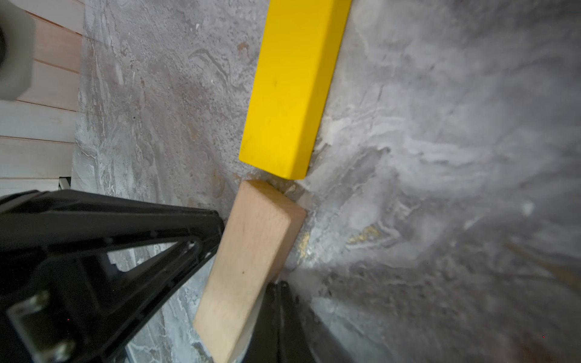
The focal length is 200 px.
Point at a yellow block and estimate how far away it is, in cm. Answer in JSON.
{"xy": [305, 24], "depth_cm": 7.2}
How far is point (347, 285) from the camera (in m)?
0.079
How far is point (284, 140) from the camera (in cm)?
7.8
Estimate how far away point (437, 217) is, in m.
0.063
